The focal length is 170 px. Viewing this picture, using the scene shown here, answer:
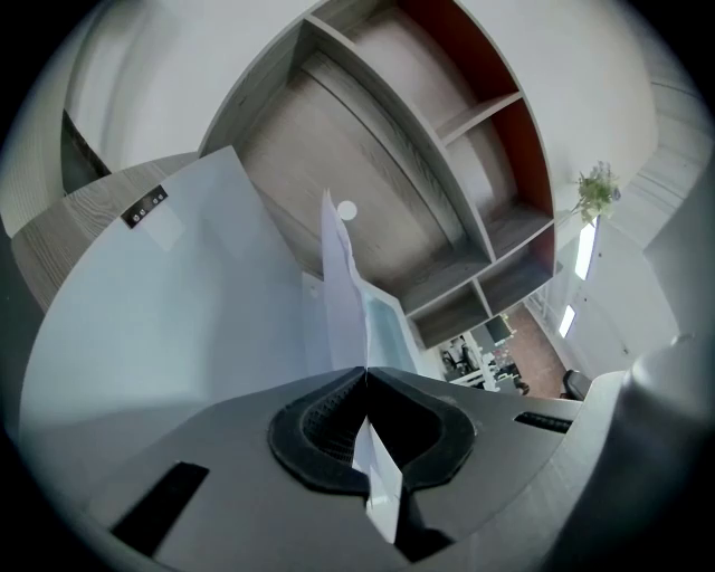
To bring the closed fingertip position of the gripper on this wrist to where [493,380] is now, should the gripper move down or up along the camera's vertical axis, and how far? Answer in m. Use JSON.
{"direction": "down", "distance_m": 1.162}

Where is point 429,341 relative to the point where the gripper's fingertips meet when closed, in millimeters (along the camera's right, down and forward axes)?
(270, 171, 527)

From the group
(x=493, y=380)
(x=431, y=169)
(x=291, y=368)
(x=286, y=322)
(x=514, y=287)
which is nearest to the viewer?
(x=291, y=368)

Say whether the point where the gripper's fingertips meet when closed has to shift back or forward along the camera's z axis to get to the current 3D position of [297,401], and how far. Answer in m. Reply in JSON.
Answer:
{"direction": "back", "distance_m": 0.045}

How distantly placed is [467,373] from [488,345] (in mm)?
1014

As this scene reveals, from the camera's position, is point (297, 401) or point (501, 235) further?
point (501, 235)

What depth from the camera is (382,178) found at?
0.35 meters

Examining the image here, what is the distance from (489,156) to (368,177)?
1.049 feet

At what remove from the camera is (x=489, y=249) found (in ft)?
1.09

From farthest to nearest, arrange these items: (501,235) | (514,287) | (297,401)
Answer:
1. (514,287)
2. (501,235)
3. (297,401)

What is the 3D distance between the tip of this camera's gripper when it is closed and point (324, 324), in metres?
0.21

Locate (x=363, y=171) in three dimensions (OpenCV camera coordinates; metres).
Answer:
(0.007, -0.262, 0.344)

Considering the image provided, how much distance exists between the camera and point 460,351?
295.6 cm

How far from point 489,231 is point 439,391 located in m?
0.52

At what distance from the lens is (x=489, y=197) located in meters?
0.37

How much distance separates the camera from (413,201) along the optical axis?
1.279ft

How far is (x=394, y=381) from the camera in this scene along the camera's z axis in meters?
0.09

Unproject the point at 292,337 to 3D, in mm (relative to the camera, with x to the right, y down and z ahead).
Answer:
(-99, 76, 230)

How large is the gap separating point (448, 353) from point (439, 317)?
130.60 inches

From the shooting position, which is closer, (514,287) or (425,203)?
(425,203)

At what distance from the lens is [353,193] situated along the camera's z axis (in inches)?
14.91

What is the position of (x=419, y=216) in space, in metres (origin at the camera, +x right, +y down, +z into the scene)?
(0.156, -0.185, 0.415)

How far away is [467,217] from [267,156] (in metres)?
0.48

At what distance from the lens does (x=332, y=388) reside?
3.10 inches

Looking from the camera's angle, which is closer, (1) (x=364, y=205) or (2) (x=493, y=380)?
(1) (x=364, y=205)

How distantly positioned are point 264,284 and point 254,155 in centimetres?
34.0

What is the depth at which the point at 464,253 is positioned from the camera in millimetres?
443
